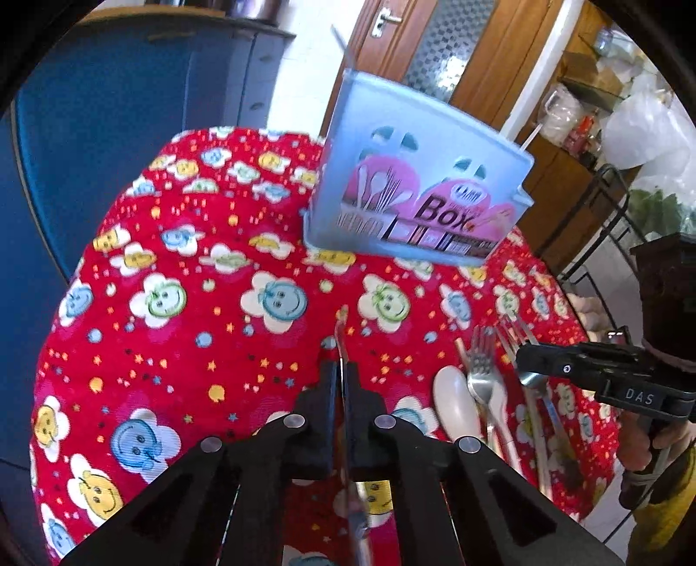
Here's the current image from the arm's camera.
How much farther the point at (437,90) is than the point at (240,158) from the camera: 68.9 cm.
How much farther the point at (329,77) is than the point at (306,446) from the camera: 90.6 cm.
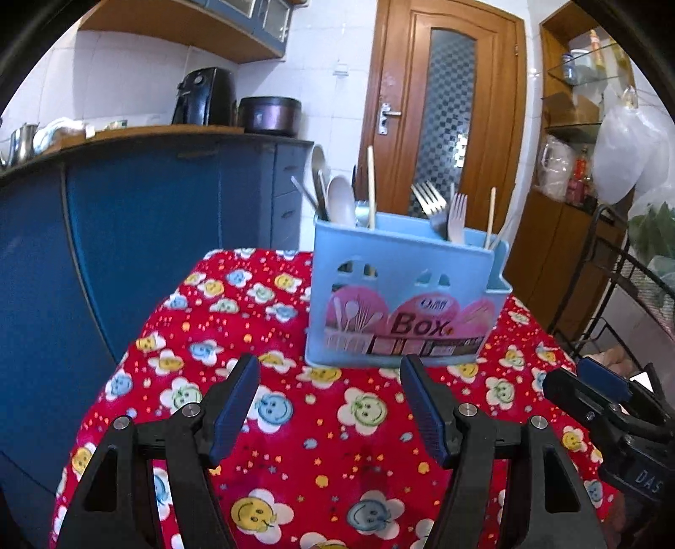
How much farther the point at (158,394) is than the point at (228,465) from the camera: 3.3 cm.
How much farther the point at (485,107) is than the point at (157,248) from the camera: 44.0 cm.
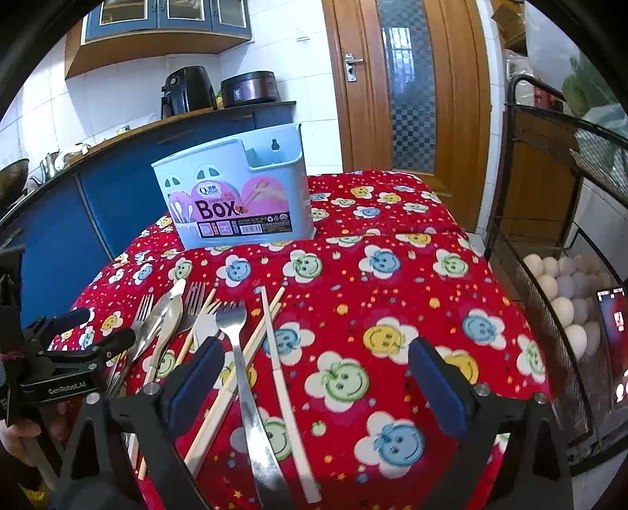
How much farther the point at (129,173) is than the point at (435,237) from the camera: 27.2 cm.
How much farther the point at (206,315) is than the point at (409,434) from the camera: 9.1 cm.
